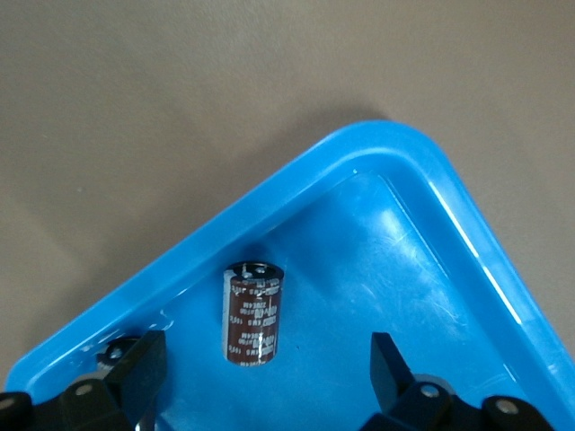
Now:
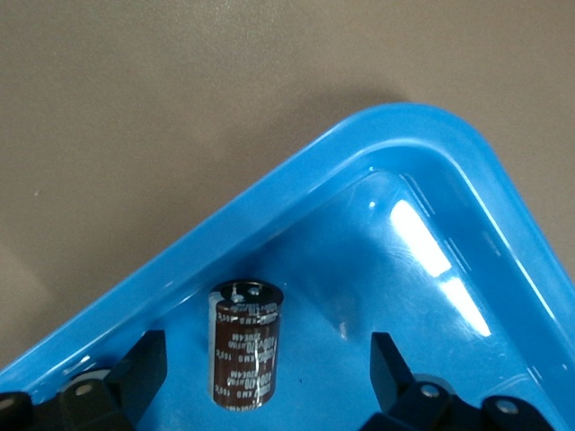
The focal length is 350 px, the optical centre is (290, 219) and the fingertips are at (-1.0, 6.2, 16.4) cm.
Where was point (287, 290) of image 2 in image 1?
[287, 269]
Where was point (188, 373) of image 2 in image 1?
[204, 339]
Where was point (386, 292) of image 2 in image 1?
[369, 272]
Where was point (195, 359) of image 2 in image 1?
[211, 326]
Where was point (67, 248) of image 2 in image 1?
[104, 236]
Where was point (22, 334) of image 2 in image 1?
[63, 309]
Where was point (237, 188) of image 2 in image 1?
[247, 186]
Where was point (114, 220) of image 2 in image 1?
[143, 212]
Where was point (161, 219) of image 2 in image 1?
[182, 212]
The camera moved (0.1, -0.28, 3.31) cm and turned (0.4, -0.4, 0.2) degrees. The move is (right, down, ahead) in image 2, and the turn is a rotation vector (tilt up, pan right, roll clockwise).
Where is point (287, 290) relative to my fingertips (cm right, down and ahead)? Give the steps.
In image 1: (287, 269)
Lens distortion: small
Corrected for the turn = (287, 269) rotated by (-0.4, 0.4, -0.2) degrees = (290, 272)
Parallax in y = 272 - 290 = -18 px
Pixels from centre = 272 - 219 = 53 px
Depth = (focal length · move down - pixels from centre · move ahead) / parallax = (350 · (-0.28) - 53 · 3.31) / (-18) = (-98 - 175.43) / (-18) = -273.43 / (-18) = 15.2 cm
Right of the camera = (x - centre x) · depth / focal length = (287 - 290) · 15.2 / 350 = -0.1 cm
Down from the camera = (y - centre y) · depth / focal length = (290 - 219) · 15.2 / 350 = 3.1 cm
From the fingertips = (right, down, depth) - fingertips = (-0.1, 3.1, 15.2) - (-1.0, 6.2, 16.4) = (0.9, -3.1, -1.2) cm
If I closed now, would that point be between the fingertips? no
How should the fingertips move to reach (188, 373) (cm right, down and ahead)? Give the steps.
In image 1: (204, 339)
Lens distortion: small
Corrected for the turn = (204, 339) rotated by (-0.4, 0.4, -0.2) degrees = (207, 342)
Parallax in y = 342 - 373 = -31 px
Pixels from centre = 342 - 219 = 123 px
Depth = (focal length · move down - pixels from centre · move ahead) / parallax = (350 · (-0.28) - 123 · 3.31) / (-31) = (-98 - 407.13) / (-31) = -505.13 / (-31) = 16.3 cm
Right of the camera = (x - centre x) · depth / focal length = (188 - 290) · 16.3 / 350 = -4.8 cm
Down from the camera = (y - centre y) · depth / focal length = (373 - 219) · 16.3 / 350 = 7.2 cm
From the fingertips = (right, down, depth) - fingertips = (-4.8, 7.2, 16.3) - (-1.0, 6.2, 16.4) = (-3.8, 1.0, -0.1) cm
If I closed now, would that point be between the fingertips? maybe
